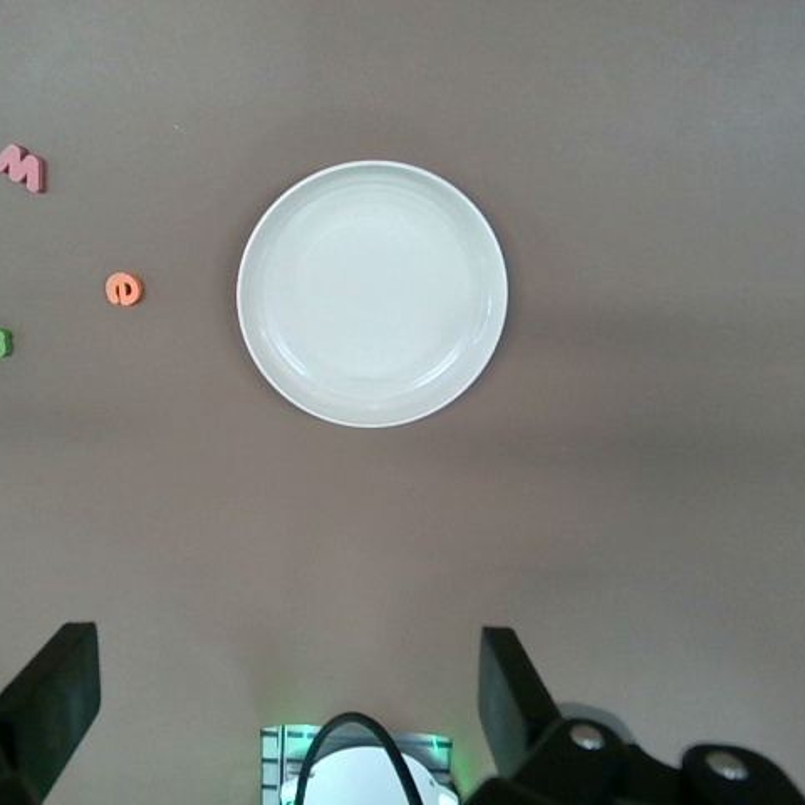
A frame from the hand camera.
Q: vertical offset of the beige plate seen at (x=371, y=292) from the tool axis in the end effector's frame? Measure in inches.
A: Up 4.2 in.
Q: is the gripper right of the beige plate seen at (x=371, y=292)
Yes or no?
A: No.
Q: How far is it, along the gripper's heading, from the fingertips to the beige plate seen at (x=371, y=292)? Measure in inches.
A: Around 13.6 in.
